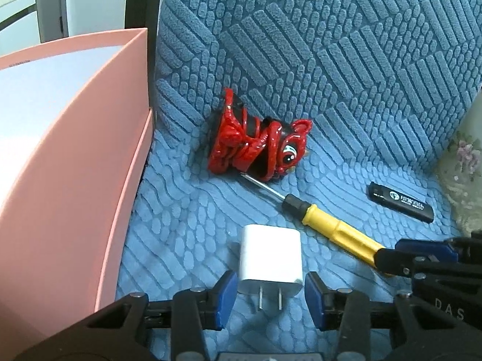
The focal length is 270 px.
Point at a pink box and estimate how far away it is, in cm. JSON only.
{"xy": [58, 197], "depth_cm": 8.8}
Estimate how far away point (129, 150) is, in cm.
18.3
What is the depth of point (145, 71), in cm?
19.5
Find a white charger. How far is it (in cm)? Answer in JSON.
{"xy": [271, 259], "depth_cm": 15.3}
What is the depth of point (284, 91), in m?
0.241
